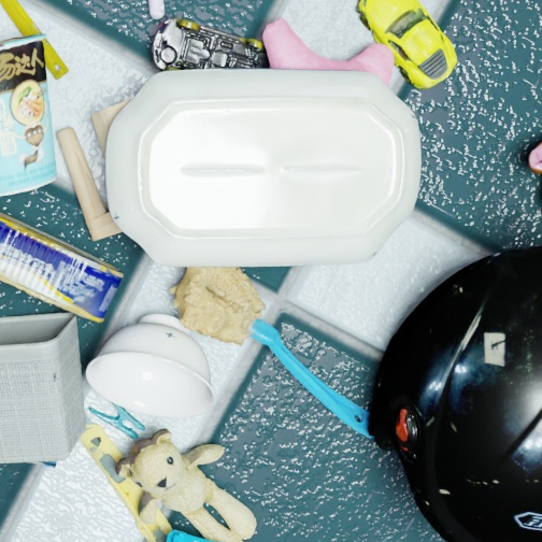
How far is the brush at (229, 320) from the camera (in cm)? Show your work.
Opposite edges: (171, 292), (367, 411)
Physical span across the line of sight ≈ 21.2 cm
Apparent span = √((367 − 171)² + (411 − 292)²) = 229 px
Focal length ≈ 990 px
Depth = focal length × physical span / apparent span = 990 × 21.2 / 229 = 91.7 cm
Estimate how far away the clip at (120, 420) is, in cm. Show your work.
Opposite edges: (88, 405), (143, 436)
Physical span across the line of sight ≈ 6.0 cm
Apparent span = √((143 − 88)² + (436 − 405)²) = 63 px
Depth = focal length × physical span / apparent span = 990 × 6.0 / 63 = 94.3 cm
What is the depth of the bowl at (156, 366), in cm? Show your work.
Opposite edges: (85, 370), (210, 370)
Physical span across the line of sight ≈ 11.2 cm
Apparent span = 210 − 85 = 125 px
Depth = focal length × physical span / apparent span = 990 × 11.2 / 125 = 88.7 cm
